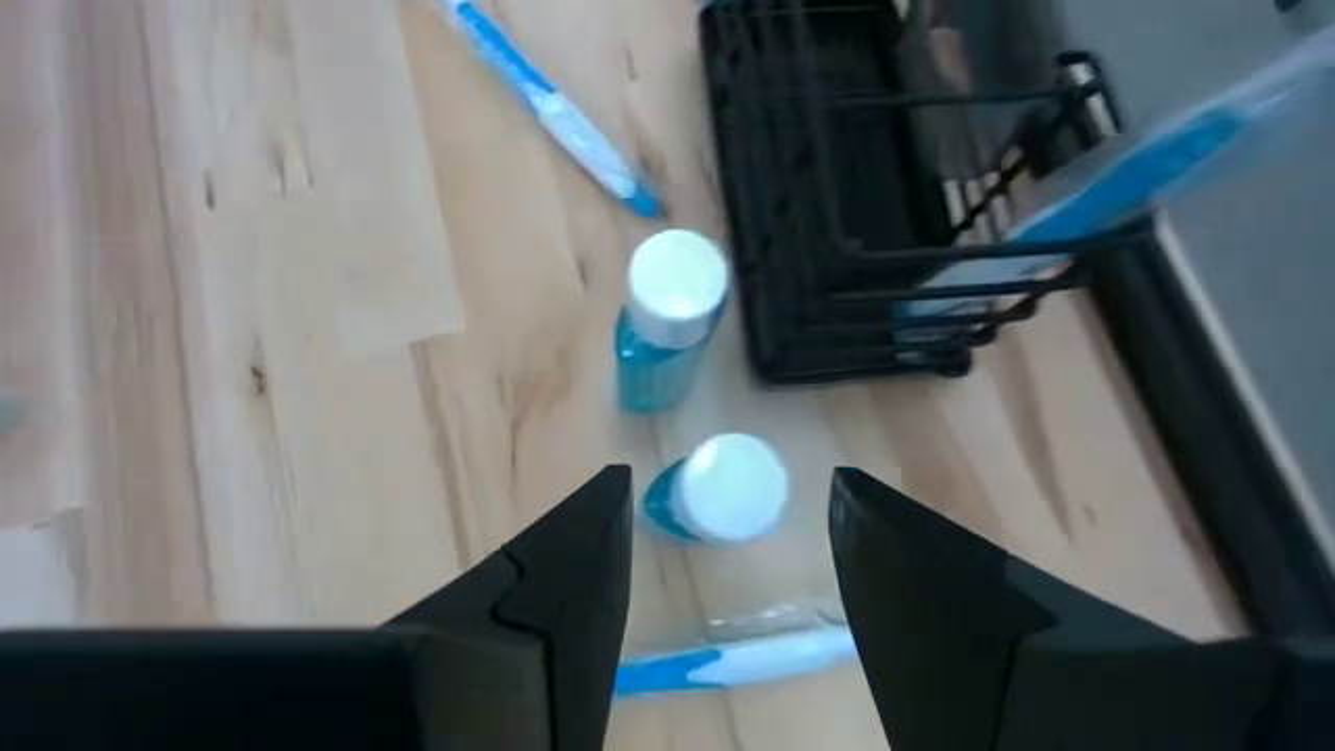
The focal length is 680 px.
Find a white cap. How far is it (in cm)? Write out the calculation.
Position in the image: (678, 268)
Endpoints: (677, 230), (677, 347)
Size in the image = 347 - 230 = 117 px
Real size ~ 2.7 cm
Depth = focal length * real size / size in the image = 680 * 2.7 / 117 = 15.7 cm
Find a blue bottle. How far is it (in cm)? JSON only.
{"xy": [670, 316], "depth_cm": 15.0}
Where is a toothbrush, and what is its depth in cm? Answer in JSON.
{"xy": [572, 128], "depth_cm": 25.3}
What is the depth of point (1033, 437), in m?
0.240
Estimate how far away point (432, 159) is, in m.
0.258
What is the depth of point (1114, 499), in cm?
23.5
